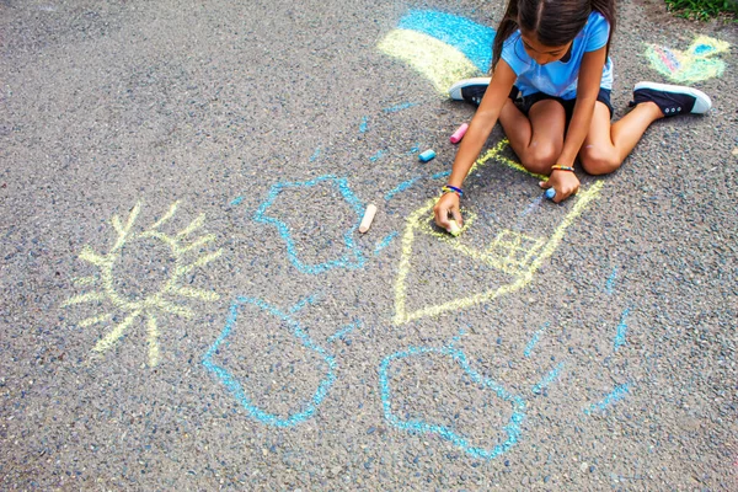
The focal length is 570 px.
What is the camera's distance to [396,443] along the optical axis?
197 centimetres

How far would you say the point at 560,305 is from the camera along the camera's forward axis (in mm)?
2254

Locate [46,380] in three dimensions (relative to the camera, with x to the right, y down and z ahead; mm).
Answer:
(-1256, 524, 2234)

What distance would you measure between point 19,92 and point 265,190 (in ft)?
6.62

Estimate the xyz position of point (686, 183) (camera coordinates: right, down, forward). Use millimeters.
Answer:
(1459, -285, 2635)

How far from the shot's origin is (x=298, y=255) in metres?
2.53

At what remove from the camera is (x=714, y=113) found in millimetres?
2932

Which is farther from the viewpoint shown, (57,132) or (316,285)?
(57,132)

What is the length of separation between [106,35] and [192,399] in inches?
120

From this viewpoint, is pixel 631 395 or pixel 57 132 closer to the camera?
pixel 631 395

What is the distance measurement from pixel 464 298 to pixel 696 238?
3.41ft

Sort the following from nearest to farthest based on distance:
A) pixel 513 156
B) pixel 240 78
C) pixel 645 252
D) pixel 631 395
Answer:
1. pixel 631 395
2. pixel 645 252
3. pixel 513 156
4. pixel 240 78

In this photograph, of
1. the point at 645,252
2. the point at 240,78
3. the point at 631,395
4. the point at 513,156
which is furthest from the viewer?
the point at 240,78

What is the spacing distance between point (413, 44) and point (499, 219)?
1.57 meters

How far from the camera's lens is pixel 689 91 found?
113 inches

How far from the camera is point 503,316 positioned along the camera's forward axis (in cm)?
224

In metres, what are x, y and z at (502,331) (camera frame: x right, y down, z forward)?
(0.51, 0.33, 2.20)

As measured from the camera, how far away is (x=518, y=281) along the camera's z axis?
235cm

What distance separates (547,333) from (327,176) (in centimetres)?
130

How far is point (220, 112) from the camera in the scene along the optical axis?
3.29 meters

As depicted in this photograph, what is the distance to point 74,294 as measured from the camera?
2482 millimetres

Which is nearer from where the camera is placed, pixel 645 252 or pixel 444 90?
pixel 645 252

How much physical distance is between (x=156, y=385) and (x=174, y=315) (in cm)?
31
